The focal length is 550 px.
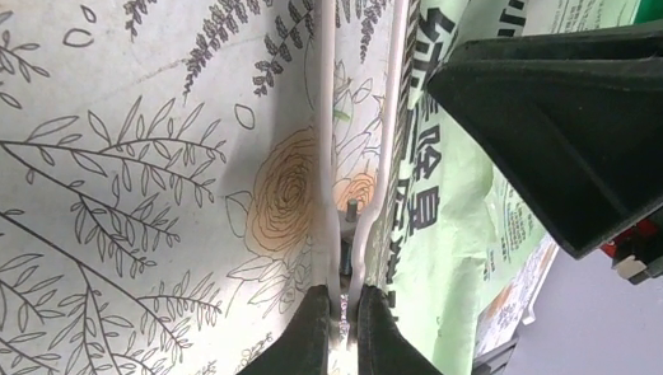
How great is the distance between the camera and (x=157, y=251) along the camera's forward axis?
4.97 inches

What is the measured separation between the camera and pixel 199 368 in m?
0.15

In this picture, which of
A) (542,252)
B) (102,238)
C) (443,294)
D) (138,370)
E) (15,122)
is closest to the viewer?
(15,122)

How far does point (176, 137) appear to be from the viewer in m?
0.12

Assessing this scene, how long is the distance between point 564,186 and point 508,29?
70 mm

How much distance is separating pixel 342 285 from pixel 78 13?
0.275 ft

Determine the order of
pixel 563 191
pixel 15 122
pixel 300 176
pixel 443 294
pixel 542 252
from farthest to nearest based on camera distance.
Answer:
pixel 542 252, pixel 443 294, pixel 563 191, pixel 300 176, pixel 15 122

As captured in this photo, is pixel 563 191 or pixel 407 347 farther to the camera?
pixel 563 191

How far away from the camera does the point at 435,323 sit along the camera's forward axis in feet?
0.93

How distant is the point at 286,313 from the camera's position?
18.5cm

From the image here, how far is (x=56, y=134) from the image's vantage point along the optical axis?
97mm

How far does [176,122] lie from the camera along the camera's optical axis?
11.8 centimetres

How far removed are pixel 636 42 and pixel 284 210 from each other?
13.0 cm

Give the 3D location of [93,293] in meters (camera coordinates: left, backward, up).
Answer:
(0.050, -0.115, -0.022)

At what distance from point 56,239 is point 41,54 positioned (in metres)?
0.03

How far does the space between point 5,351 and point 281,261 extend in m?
0.08

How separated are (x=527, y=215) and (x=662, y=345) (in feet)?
1.71

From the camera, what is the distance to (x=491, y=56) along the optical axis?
0.20 meters

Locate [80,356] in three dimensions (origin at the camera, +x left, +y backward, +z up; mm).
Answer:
(55, -118, -37)

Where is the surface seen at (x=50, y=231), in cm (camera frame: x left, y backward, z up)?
(5.2, -10.2, -0.8)

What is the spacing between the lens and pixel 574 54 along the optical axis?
19.1cm

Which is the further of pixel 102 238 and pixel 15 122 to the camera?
pixel 102 238

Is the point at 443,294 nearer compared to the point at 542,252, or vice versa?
the point at 443,294
